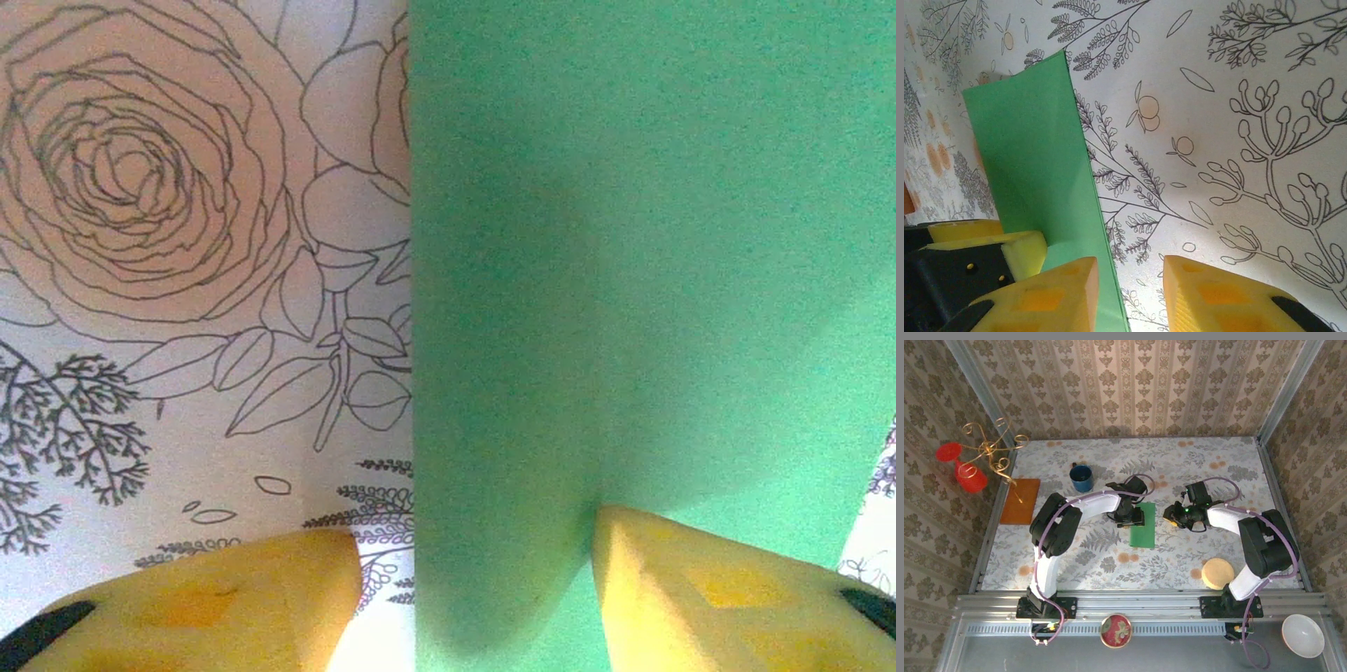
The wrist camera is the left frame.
Looking through the wrist camera, the vertical separation between the gripper's forward line and the paper @ <646, 280> is 4 cm up.
The photo places the paper @ <646, 280> at a depth of 8 cm.
